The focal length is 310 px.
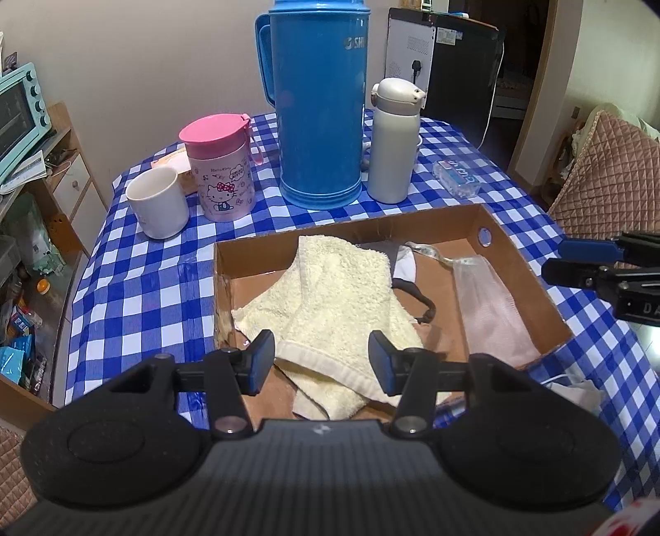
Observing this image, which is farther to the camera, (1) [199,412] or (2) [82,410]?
(1) [199,412]

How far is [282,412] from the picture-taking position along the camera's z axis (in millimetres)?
259

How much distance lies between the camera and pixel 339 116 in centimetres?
35.9

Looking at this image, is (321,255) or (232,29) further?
(232,29)

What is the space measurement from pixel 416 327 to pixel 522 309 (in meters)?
0.150

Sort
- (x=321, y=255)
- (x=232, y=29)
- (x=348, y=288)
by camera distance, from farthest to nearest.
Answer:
(x=232, y=29), (x=321, y=255), (x=348, y=288)

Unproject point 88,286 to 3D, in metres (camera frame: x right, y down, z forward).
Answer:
(-0.349, 0.038, 0.363)

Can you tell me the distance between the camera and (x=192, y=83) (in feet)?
2.850

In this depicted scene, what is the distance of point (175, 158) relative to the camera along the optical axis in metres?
0.469

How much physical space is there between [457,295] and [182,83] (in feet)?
3.446

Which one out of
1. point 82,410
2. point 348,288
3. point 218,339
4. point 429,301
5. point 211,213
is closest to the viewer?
point 82,410

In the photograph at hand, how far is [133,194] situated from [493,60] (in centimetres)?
109.1

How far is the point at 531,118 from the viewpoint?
5.118 ft

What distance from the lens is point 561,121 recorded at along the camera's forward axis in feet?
4.434

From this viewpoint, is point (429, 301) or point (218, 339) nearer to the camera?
point (218, 339)

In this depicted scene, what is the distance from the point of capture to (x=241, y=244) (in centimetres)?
32.3

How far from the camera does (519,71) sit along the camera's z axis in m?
2.617

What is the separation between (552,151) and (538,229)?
174.8 cm

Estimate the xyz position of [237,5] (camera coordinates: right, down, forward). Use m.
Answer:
(-0.270, -0.827, 0.707)

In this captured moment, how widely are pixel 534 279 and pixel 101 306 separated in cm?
53.1

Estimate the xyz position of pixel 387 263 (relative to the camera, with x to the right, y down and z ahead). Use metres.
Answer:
(0.059, 0.002, 0.272)

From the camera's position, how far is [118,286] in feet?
1.146

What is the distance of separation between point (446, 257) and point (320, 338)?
0.732ft
